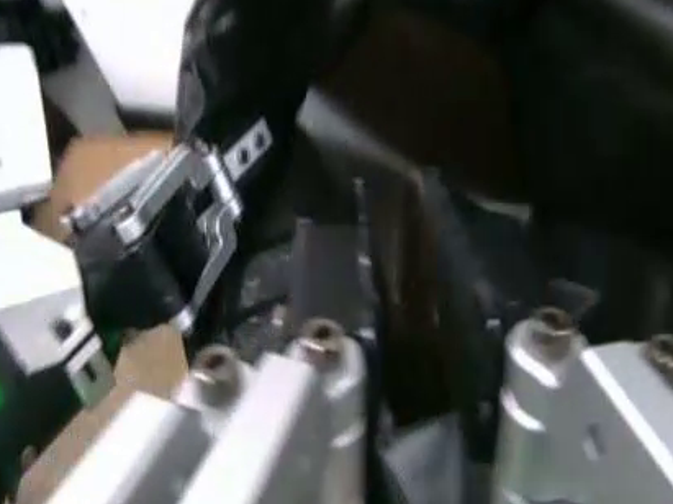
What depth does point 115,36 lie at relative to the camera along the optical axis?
29.92 inches

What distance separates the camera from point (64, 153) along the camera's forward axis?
881mm

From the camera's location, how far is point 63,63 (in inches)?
40.18

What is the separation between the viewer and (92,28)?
30.22 inches

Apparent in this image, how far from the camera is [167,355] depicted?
26.59 inches
